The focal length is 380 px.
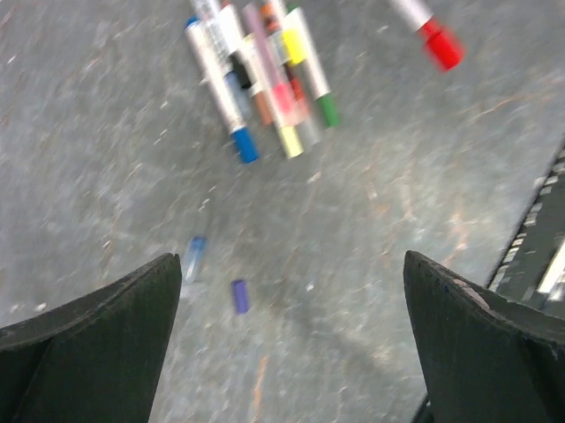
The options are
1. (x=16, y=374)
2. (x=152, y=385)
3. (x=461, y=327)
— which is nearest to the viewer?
(x=16, y=374)

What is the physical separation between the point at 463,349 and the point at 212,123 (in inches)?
12.61

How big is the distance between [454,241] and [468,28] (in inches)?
8.49

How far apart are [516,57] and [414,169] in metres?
0.158

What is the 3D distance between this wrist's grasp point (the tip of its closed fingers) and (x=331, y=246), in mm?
232

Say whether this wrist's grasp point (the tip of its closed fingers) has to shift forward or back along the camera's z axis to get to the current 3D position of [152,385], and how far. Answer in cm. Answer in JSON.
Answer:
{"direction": "back", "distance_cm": 2.9}

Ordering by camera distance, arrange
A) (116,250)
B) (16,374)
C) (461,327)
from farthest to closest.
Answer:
1. (116,250)
2. (461,327)
3. (16,374)

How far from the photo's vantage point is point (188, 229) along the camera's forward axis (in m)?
0.370

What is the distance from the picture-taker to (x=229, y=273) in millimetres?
372

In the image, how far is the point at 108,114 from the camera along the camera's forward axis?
0.365 meters

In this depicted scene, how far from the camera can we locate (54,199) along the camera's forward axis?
0.364m

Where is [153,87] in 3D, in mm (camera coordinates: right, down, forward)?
(-123, -118, 366)

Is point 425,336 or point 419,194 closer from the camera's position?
point 425,336

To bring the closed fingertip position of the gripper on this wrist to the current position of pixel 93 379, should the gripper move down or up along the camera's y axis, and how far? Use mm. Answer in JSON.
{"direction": "down", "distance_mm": 18}

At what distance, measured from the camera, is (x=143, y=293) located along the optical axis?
0.112 meters

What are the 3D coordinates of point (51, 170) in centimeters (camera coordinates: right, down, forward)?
(-21.7, -3.9, 36.4)

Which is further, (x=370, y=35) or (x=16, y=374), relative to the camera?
(x=370, y=35)

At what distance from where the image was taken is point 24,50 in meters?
0.361

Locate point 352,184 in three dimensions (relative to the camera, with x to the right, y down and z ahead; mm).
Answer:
(70, -27, 375)

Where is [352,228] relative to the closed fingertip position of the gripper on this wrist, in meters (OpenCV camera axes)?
(0.066, -0.002, 0.227)

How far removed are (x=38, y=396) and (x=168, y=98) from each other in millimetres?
337

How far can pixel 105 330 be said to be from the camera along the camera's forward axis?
9.1cm

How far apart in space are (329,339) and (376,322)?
0.164 feet

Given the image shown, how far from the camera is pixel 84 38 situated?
363mm

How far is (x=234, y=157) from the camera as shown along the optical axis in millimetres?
370

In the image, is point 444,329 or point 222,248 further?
point 222,248

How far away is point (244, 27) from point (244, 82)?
2.10 inches
